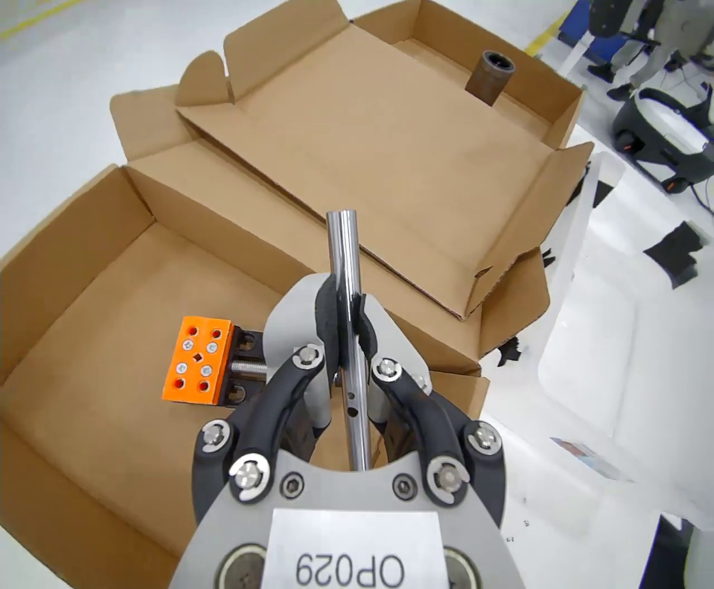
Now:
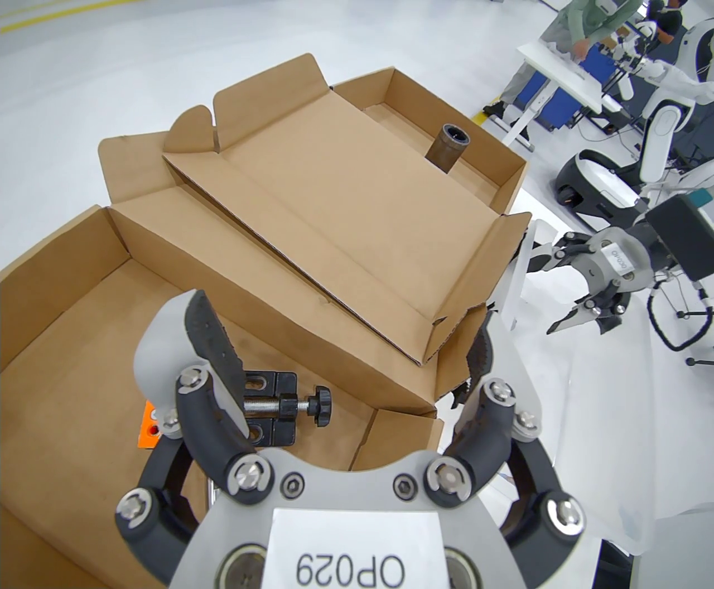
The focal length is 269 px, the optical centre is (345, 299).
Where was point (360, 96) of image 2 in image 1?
[385, 29]
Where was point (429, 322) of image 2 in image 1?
[471, 274]
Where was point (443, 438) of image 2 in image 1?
[488, 398]
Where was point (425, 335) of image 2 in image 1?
[467, 288]
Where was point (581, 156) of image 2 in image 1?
[641, 95]
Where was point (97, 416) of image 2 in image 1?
[135, 376]
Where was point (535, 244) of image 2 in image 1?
[598, 183]
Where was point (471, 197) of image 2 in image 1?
[519, 132]
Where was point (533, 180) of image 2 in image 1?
[587, 125]
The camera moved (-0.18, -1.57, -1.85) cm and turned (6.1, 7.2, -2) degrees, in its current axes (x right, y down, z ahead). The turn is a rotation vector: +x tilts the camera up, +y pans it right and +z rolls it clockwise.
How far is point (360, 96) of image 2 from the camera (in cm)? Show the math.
Same point in image 1: (385, 29)
Lens distortion: too large to triangulate
Depth by eye: about 46.5 cm
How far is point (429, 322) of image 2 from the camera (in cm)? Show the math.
Same point in image 1: (471, 274)
Lens distortion: small
Without the rotation = (471, 274) rotated by (-6.1, -7.2, 2) degrees = (432, 307)
Shift in y = 307 - 322 = -15 px
Pixels from centre = 307 - 299 = 8 px
Depth = (focal length * move down - pixels from centre * move ahead) / shift = (269 * (-1.57) - 8 * (-1.85)) / (-15) = (-422.33 - (-14.8)) / (-15) = -407.53 / (-15) = 27.2 cm
